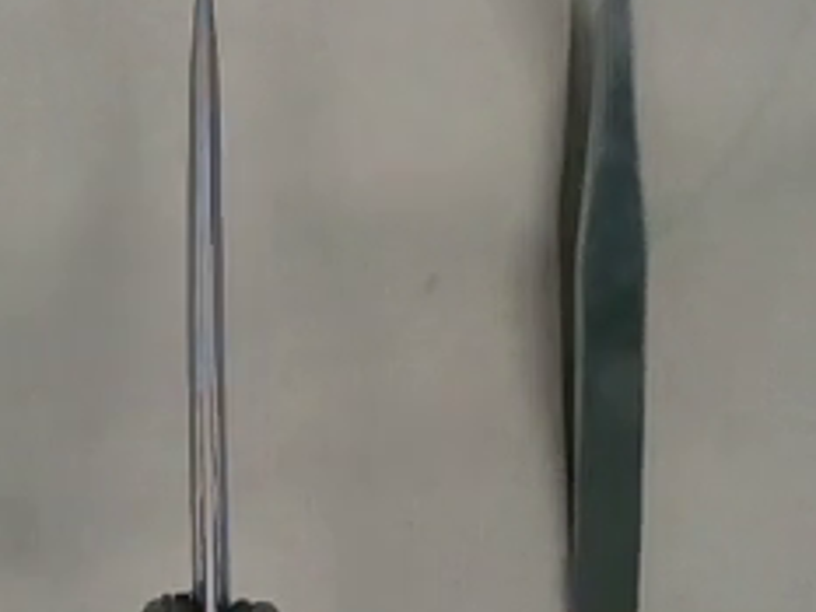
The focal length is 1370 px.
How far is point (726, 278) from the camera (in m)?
0.187
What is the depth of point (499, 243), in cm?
18.2
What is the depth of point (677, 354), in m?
0.190
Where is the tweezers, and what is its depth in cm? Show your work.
Position in the image: (604, 194)
Edges: (558, 246), (646, 246)
Apparent size = 646 − 558 = 88 px
Actual size ≈ 1.2 cm
Depth = focal length × actual size ÷ apparent size = 1370 × 1.2 ÷ 88 = 18.7 cm
